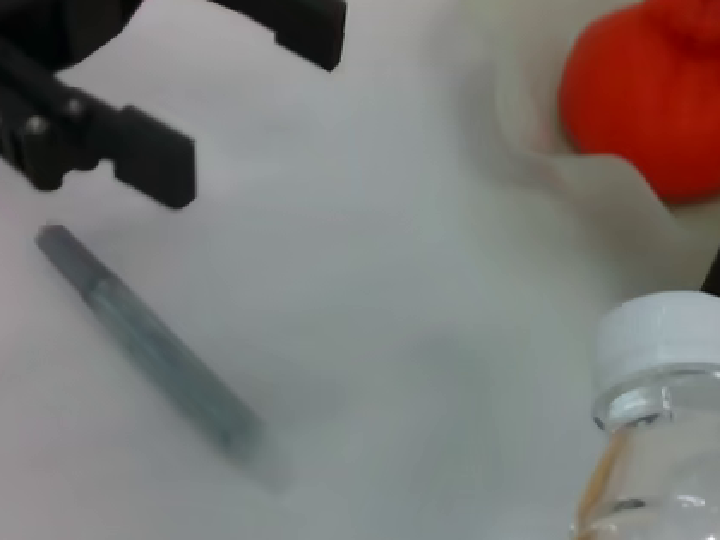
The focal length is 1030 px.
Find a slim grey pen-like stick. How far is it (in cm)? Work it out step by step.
Location: (150, 357)
Edges: (132, 355), (163, 323)
Apparent size = √((163 - 132)² + (355 - 323)²) = 45 px
Actual size ≈ 1.5 cm
Distance = focal length × actual size / apparent size = 1030 × 1.5 / 45 = 34.3 cm
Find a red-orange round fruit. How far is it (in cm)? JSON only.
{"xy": [667, 90], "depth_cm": 39.8}
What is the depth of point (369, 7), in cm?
49.0
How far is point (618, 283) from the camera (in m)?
0.406
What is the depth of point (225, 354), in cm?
36.8
